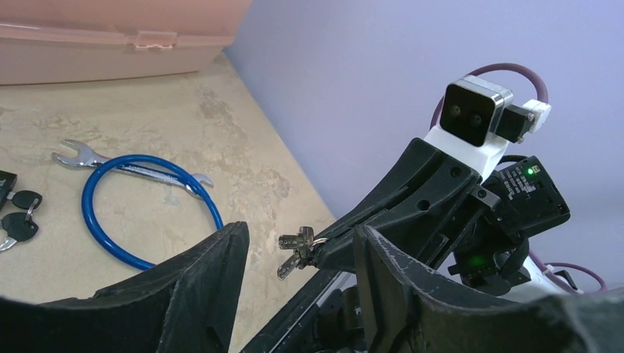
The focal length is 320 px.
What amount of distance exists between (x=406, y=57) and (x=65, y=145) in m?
0.613

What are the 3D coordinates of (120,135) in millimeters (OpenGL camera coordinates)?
(-309, 68, -492)

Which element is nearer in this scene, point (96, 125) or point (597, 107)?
point (96, 125)

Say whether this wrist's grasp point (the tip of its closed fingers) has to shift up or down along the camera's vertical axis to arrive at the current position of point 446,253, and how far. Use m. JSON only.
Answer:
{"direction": "down", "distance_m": 0.031}

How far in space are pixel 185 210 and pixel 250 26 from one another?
549 millimetres

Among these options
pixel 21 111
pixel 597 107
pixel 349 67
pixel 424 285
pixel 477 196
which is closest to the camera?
pixel 424 285

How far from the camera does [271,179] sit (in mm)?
690

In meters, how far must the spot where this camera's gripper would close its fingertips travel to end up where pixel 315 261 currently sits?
0.048

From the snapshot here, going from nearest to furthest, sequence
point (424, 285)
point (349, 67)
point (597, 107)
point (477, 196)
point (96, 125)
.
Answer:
point (424, 285) < point (477, 196) < point (96, 125) < point (597, 107) < point (349, 67)

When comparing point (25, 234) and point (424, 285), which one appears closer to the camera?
point (424, 285)

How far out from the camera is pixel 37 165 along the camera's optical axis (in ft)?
1.284

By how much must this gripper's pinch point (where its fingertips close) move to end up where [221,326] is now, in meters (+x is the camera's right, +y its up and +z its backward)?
(-0.025, -0.026, 0.041)

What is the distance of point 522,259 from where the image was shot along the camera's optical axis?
1.023 ft

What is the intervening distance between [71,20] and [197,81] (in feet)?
1.024

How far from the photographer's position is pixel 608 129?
0.530 m

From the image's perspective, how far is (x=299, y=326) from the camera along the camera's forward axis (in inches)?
20.75

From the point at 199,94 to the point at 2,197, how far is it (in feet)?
1.316

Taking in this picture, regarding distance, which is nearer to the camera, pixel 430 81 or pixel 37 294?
pixel 37 294

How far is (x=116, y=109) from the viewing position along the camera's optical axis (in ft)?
1.679

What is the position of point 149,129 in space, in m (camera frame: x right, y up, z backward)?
(-0.286, 0.086, -0.537)

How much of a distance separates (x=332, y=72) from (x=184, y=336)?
0.729m

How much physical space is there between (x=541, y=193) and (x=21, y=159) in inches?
22.22

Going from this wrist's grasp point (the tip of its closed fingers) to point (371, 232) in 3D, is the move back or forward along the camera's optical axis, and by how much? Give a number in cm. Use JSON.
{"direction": "back", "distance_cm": 2.2}

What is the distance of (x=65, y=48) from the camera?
408 millimetres

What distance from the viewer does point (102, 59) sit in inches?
18.33

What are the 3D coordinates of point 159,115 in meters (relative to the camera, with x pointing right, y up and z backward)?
(-0.285, 0.116, -0.567)

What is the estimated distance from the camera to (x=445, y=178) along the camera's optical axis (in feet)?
0.719
